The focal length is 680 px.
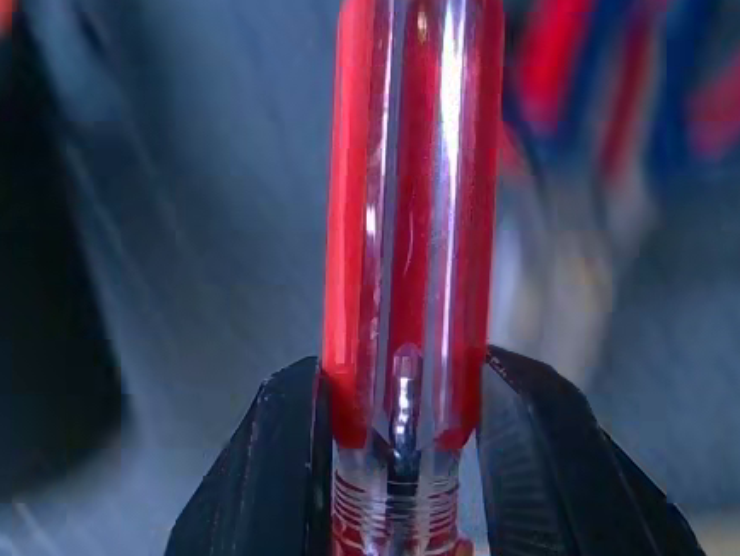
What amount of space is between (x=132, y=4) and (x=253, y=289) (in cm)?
11.8

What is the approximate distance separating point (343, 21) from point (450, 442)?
6.2 cm

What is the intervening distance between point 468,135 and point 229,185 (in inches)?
7.20

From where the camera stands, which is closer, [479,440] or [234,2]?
[479,440]

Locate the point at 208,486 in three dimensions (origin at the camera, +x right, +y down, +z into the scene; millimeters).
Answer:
(-17, 22, 70)

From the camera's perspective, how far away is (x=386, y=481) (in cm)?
9.6

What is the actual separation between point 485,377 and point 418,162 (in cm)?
3.1

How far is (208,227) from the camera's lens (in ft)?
0.892

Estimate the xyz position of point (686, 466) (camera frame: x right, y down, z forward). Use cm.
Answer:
(15.4, 9.2, 33.1)

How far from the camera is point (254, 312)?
294 mm

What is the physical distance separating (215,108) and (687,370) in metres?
0.228

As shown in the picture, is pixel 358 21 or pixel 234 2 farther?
pixel 234 2

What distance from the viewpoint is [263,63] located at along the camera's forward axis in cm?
23.8

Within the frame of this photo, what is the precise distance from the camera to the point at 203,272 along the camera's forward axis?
284 millimetres

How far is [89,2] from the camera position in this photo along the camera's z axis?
0.749ft

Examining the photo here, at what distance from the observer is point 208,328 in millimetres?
299

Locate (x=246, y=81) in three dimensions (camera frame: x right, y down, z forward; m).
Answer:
(-0.044, -0.070, 0.242)

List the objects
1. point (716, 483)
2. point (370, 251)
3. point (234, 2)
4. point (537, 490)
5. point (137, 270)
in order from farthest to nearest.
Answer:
point (716, 483) > point (137, 270) > point (234, 2) > point (370, 251) > point (537, 490)

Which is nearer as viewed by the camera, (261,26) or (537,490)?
(537,490)

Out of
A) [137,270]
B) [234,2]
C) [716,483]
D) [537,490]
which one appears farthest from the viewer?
[716,483]

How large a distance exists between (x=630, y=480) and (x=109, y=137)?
0.766ft

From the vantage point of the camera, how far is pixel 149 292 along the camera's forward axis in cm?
29.0

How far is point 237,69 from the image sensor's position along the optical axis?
9.43 inches
